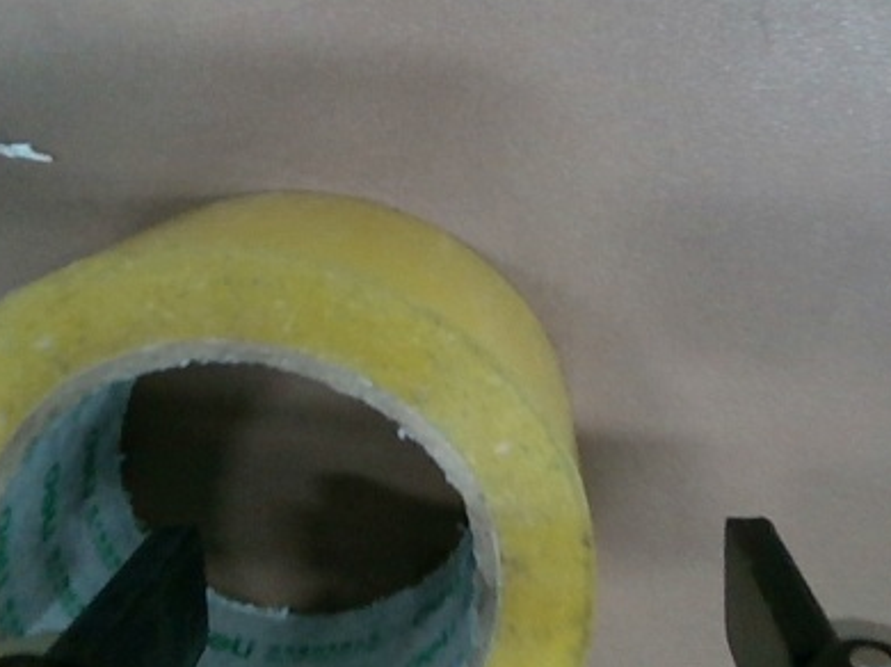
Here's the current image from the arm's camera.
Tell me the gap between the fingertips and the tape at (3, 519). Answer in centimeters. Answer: 7.6
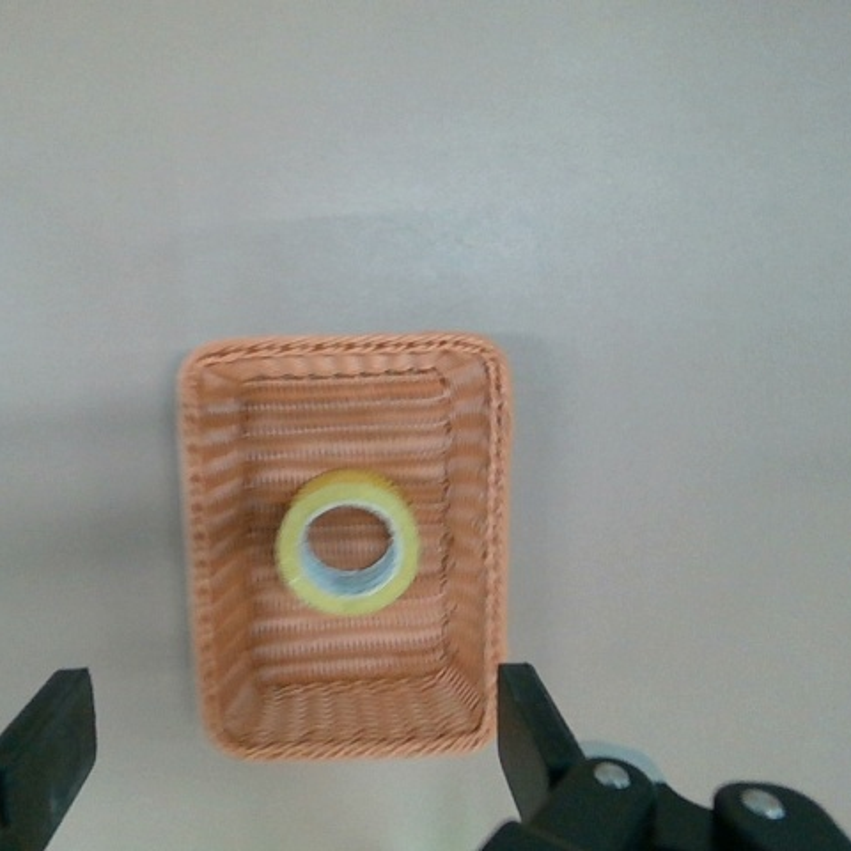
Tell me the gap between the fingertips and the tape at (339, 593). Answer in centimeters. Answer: 40.9
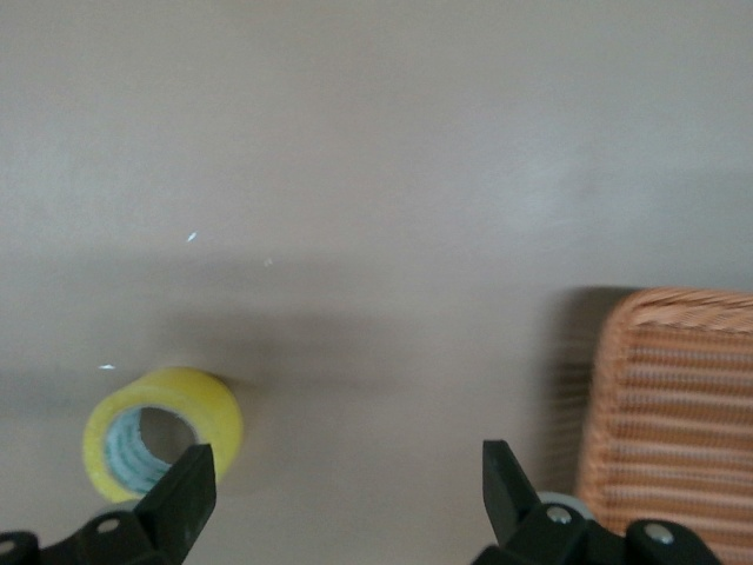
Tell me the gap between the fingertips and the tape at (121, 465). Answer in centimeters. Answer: 27.2
